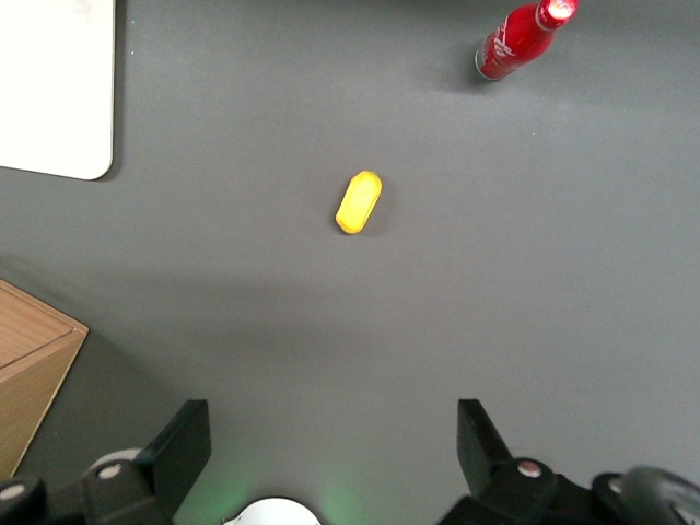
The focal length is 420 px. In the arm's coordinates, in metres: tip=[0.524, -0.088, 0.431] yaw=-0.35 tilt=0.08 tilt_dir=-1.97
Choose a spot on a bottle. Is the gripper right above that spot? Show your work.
Bottle: pixel (517, 41)
Where the gripper would land: (350, 235)
Error right in the picture ≈ 0.170 m
Error up in the picture ≈ 0.208 m
Picture right, in the arm's axes = (cos(yaw), sin(yaw)) = (cos(-0.35), sin(-0.35)) = (0.939, -0.343)
Picture up, in the arm's axes = (-sin(yaw), cos(yaw)) = (0.343, 0.939)
Move = error right × picture right + error up × picture up = 0.170 × (0.939, -0.343) + 0.208 × (0.343, 0.939) = (0.231, 0.137) m
New position = tip + move = (0.524, -0.088) + (0.231, 0.137) = (0.755, 0.049) m
Length of the move = √(0.231² + 0.137²) = 0.269 m
Lined up (within 0.02 m)? 0.269 ≥ 0.02, so no
